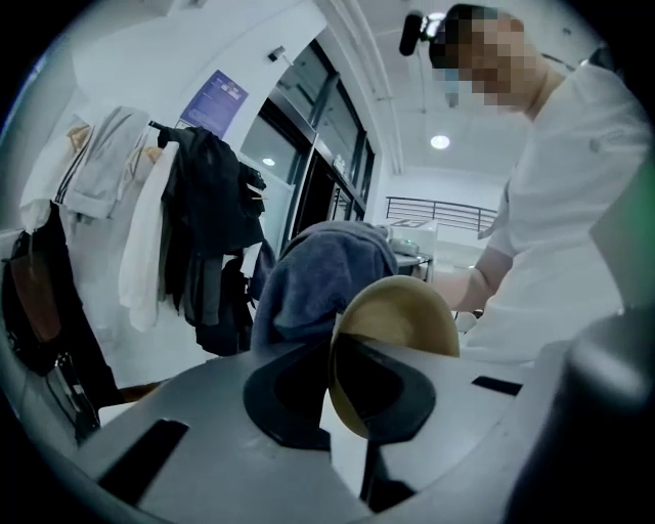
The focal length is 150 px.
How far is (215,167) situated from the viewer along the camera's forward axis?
0.471m

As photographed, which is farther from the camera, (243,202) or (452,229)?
(452,229)

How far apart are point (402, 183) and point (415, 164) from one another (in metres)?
0.922

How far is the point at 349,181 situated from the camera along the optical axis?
2877 mm

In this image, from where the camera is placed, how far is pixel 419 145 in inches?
142.13

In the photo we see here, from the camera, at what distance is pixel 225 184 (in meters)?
0.508

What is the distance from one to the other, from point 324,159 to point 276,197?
3.361 ft

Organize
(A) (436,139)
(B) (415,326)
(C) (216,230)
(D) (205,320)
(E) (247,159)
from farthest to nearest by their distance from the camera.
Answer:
(A) (436,139), (E) (247,159), (D) (205,320), (C) (216,230), (B) (415,326)

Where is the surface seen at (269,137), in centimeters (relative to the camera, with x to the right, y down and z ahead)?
(-69.0, -136.1, 139.5)

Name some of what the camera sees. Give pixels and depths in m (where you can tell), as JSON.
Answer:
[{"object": "purple poster", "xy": [214, 101]}, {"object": "tan bowl", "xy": [404, 317], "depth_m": 0.129}, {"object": "blue-grey cloth", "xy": [311, 282]}, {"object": "bare forearm", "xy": [489, 278]}]

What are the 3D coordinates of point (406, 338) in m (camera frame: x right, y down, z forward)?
(0.071, 0.075, 0.129)

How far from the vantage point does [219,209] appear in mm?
498

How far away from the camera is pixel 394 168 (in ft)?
15.430

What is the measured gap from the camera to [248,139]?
46.75 inches

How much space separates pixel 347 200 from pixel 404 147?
2.991 meters

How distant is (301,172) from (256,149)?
0.627m

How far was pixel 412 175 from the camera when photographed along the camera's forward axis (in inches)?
175.16

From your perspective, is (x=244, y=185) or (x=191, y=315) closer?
(x=191, y=315)
